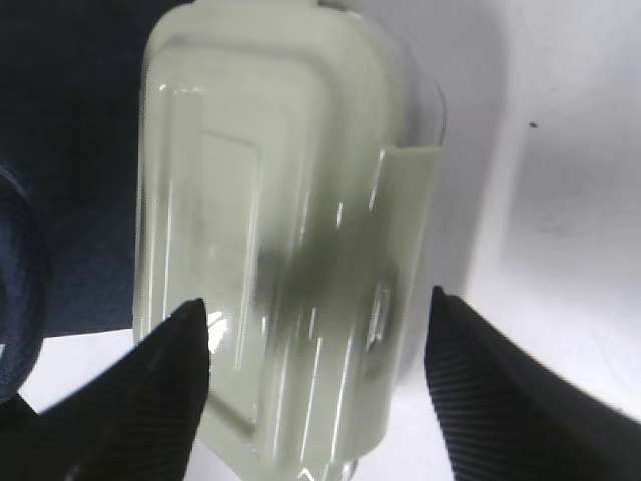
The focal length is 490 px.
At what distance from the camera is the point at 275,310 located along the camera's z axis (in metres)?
0.132

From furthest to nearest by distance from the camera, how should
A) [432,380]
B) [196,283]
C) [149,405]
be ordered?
[196,283]
[432,380]
[149,405]

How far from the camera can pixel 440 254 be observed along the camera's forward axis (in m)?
0.168

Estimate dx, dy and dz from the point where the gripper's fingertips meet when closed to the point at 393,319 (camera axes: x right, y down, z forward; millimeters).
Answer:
(20, 0, 10)

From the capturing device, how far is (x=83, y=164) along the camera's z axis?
19.7cm

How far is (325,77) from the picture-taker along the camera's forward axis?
0.380 feet

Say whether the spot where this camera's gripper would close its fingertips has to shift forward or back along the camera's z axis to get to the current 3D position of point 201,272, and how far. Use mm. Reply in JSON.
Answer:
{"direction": "forward", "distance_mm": 33}

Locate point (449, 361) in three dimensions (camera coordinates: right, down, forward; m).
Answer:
(0.026, 0.029, 0.103)

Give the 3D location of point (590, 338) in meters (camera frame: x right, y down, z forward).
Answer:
(0.075, 0.033, 0.140)

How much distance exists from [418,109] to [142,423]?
88 mm

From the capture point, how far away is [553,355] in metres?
0.147

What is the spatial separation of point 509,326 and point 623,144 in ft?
0.203

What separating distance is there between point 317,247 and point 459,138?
67 millimetres

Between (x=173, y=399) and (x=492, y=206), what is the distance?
10.8cm

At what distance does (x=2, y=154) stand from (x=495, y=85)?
0.172 m

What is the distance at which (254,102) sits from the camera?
130mm

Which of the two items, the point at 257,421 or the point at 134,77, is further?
the point at 134,77

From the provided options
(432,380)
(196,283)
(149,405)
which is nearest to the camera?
(149,405)

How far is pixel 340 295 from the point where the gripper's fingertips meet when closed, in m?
0.009

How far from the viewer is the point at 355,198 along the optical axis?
0.380ft

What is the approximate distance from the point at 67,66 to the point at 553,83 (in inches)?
6.61

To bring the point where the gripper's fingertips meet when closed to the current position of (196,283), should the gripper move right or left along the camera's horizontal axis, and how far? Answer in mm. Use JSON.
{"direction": "left", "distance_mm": 39}

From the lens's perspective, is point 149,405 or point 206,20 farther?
point 206,20

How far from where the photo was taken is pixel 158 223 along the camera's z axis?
0.543 ft

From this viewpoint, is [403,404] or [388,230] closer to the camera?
[388,230]

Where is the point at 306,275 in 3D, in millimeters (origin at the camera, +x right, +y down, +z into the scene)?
(-4, 13, 124)

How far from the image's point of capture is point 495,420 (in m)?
0.081
